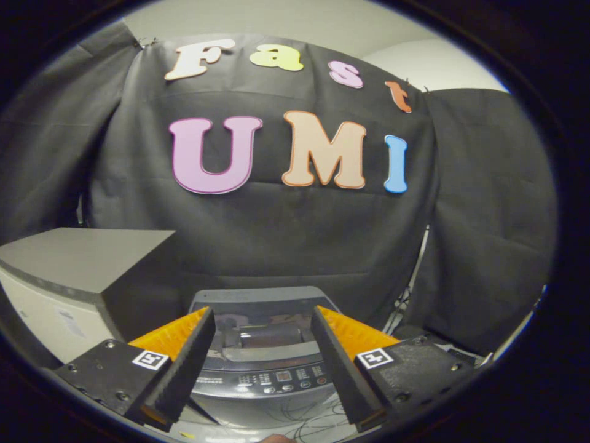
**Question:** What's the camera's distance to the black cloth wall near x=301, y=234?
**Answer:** Roughly 694 millimeters.

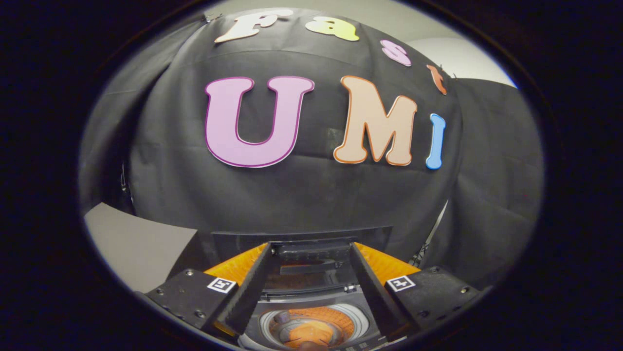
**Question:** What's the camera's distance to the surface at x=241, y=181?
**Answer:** Roughly 415 millimeters.

